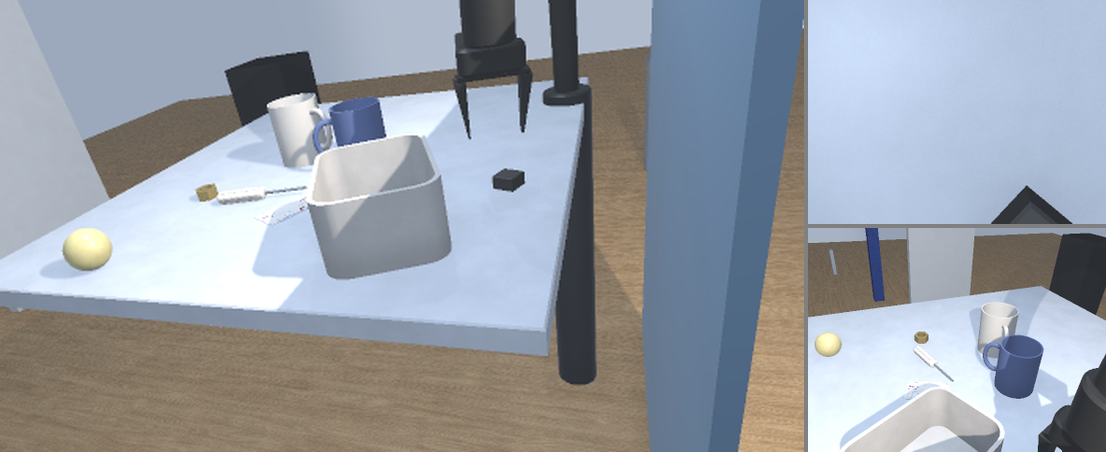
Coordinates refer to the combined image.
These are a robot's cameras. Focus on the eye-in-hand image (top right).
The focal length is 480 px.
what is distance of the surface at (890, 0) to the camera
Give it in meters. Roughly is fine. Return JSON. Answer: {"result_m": 0.16}
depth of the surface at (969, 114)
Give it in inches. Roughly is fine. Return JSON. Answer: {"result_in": 7}
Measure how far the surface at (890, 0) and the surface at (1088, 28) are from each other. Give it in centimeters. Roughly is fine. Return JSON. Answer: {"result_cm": 7}
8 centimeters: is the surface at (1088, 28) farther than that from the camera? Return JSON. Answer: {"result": true}
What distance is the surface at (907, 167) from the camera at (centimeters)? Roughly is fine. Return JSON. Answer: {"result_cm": 17}
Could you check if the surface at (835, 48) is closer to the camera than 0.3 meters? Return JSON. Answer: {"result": true}
